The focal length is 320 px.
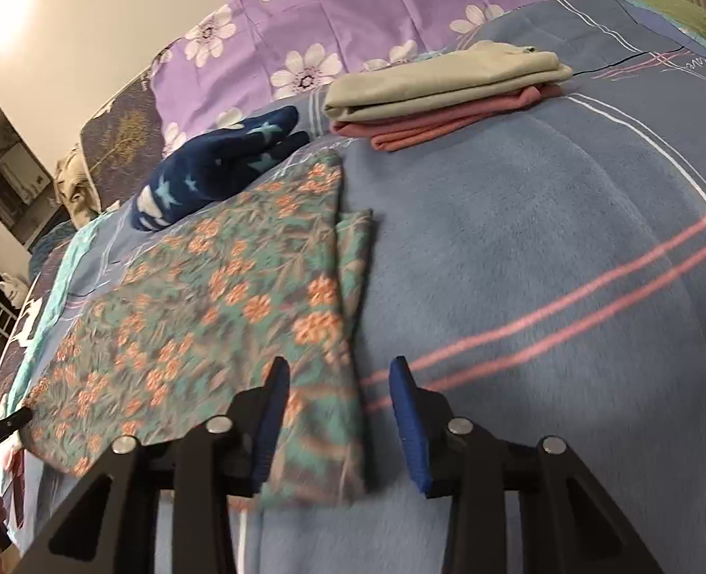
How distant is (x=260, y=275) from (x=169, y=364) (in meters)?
0.099

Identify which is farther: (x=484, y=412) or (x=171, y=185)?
(x=171, y=185)

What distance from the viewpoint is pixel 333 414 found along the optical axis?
13.6 cm

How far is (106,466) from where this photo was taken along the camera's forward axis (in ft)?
0.168

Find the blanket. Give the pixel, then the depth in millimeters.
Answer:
[573,264], 131 millimeters

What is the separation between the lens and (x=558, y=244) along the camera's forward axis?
0.140 m

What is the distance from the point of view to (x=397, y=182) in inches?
9.15

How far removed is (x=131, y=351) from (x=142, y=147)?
116.2cm

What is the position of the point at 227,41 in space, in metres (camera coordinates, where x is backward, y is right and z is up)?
(-0.809, -0.421, 0.844)

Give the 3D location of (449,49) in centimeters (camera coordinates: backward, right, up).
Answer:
(-55.0, 22.1, 52.2)

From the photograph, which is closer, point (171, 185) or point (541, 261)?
point (541, 261)

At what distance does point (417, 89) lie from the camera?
0.725 feet

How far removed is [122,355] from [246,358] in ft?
0.593

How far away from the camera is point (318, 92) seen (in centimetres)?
60.5

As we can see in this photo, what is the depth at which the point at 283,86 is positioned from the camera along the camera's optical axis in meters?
0.853

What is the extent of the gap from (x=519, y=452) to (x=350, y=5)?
1.118 m

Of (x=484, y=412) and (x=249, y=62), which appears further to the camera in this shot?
(x=249, y=62)

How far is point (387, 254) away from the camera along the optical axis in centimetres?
19.4
